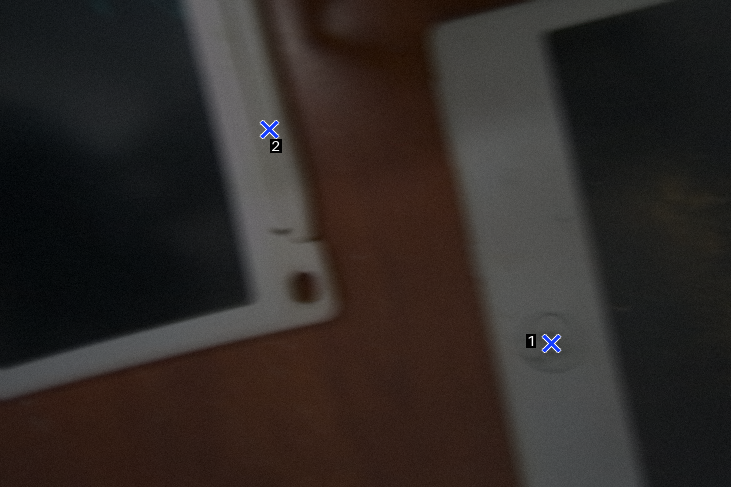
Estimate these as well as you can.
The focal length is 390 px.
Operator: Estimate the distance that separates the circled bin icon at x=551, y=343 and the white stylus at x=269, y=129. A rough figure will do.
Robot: 9 cm.
